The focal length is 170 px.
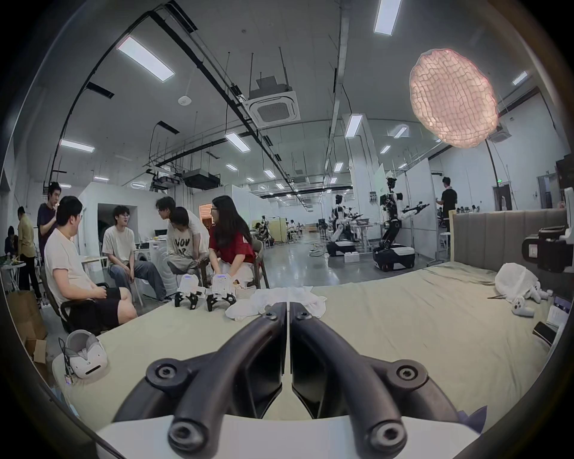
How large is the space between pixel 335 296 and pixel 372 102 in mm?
6523

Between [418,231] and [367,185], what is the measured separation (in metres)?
3.37

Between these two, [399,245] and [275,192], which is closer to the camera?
[399,245]

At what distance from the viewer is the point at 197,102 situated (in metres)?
3.83

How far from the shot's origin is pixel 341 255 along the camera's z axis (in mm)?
3987

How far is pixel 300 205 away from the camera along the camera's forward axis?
774.7 centimetres

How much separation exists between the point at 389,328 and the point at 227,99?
4122 millimetres

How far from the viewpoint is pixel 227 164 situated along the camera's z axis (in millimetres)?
7661

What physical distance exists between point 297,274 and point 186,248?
2.05 m

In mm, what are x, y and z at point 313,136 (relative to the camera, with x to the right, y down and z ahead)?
(1120, -4065, 6636)

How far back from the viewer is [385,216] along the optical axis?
2691mm

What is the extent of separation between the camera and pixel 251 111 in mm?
2860

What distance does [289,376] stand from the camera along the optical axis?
330mm

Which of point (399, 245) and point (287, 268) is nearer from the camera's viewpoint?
point (399, 245)

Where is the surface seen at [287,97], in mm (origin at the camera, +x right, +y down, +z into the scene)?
(6, -2484, 2564)

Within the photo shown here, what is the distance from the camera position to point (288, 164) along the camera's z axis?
26.994 feet

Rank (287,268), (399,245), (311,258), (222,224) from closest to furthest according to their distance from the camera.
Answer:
(222,224) < (399,245) < (287,268) < (311,258)

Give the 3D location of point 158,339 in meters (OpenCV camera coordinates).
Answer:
(-0.505, 0.433, 0.443)

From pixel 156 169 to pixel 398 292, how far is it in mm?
7595

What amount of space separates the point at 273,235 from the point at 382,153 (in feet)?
20.84

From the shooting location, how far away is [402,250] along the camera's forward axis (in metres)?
2.30

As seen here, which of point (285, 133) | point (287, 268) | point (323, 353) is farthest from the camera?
point (285, 133)

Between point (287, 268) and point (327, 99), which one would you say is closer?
point (287, 268)
